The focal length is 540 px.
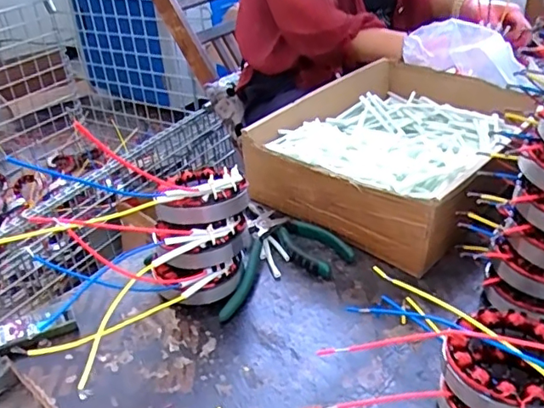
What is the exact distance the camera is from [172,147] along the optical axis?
1307mm

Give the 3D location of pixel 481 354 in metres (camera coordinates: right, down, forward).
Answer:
(0.157, 0.113, 0.408)

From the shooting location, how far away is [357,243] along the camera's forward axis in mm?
563

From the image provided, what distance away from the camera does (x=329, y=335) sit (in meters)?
0.47

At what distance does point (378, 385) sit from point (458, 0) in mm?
832

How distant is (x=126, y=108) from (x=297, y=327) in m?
1.45

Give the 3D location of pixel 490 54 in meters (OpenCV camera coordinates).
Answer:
(0.281, -0.191, 0.697)

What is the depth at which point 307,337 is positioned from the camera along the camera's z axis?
18.49 inches

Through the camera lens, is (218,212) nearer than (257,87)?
Yes

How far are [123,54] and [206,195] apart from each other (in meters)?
1.16

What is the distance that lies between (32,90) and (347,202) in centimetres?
146.3

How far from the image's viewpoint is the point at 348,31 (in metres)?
0.87

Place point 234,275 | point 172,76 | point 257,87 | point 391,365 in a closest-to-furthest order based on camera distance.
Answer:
point 391,365 → point 234,275 → point 257,87 → point 172,76

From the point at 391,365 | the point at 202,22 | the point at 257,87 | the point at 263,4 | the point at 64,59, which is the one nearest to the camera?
the point at 391,365

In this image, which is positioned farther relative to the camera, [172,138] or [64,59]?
[64,59]

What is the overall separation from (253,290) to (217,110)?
734 millimetres

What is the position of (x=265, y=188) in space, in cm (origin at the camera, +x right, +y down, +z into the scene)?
(-0.7, -1.8, 61.7)

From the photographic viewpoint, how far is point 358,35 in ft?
2.92

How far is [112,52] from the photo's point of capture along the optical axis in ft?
4.94

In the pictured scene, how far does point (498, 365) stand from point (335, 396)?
12.4cm

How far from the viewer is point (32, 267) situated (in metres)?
1.06

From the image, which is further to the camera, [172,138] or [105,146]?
[105,146]

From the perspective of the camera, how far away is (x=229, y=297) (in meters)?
0.50
